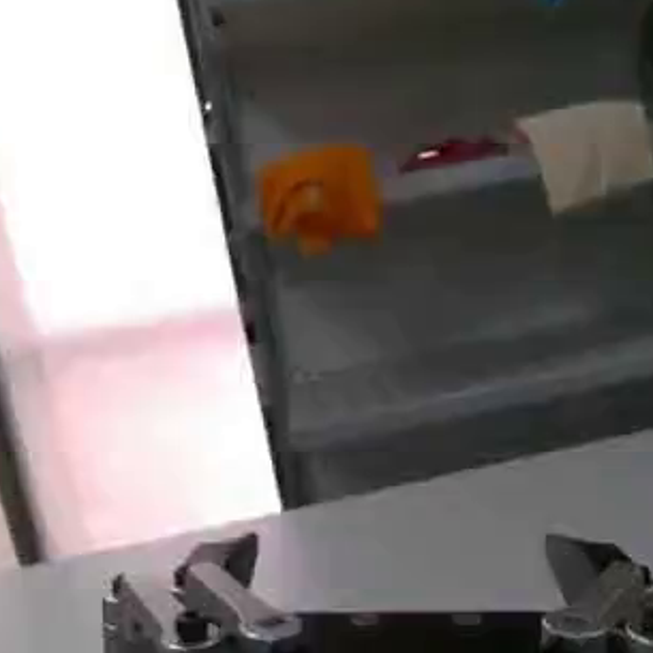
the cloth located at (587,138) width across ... 20 cm.
